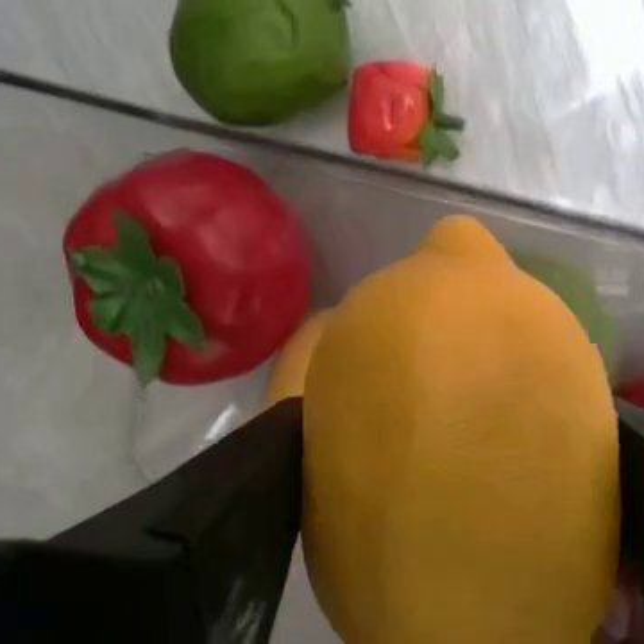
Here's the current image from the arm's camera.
**Question:** To push the yellow lemon located at [462, 449] off the farther of the photo's left and right edges, which side of it do I poke, right or left?
**Answer:** right

**Question:** Which direction, right or left in the image, do you nudge the red tomato located at [185, 260] to move it nearer the yellow lemon located at [462, 449]?
**Answer:** right

**Question:** Which direction, left or right, in the image should the red tomato located at [185, 260] be carried to place it onto the small red strawberry located at [394, 111]?
**Answer:** right

**Question:** Comparing closeness to the camera, which of these claims is accurate: the yellow lemon located at [462, 449] is nearer or the small red strawberry located at [394, 111] is nearer?
**Answer:** the yellow lemon is nearer

**Question:** A rope from the camera is just long enough to reach the small red strawberry located at [394, 111]. Would it reach the yellow lemon located at [462, 449] too?
**Answer:** yes

